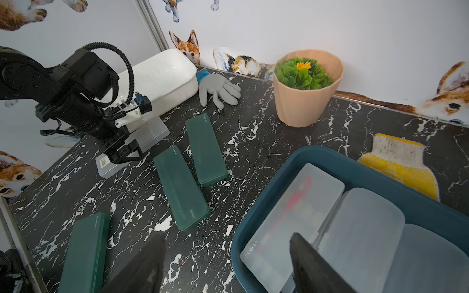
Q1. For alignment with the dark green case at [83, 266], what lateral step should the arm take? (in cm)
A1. Left by 29 cm

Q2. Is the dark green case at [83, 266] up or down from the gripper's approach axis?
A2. Down

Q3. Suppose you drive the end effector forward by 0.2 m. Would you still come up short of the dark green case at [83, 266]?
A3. Nope

